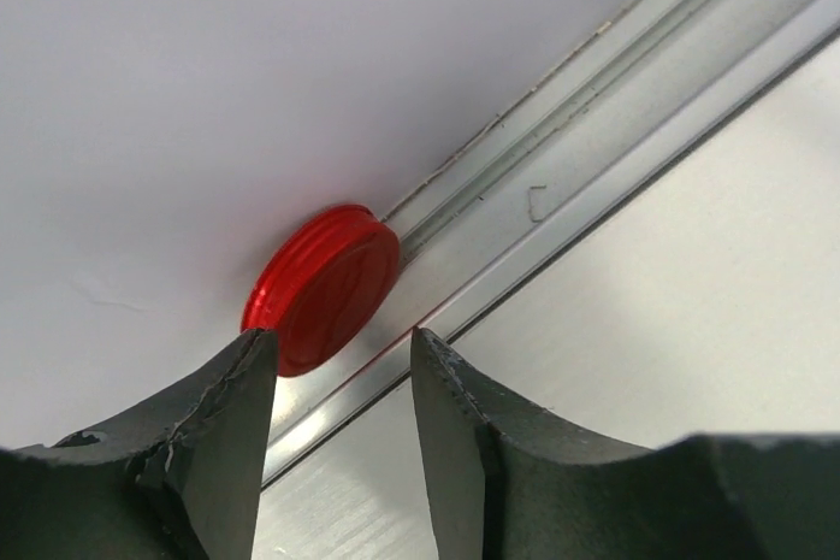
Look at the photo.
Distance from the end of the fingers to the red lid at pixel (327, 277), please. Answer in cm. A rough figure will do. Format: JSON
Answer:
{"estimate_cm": 2}
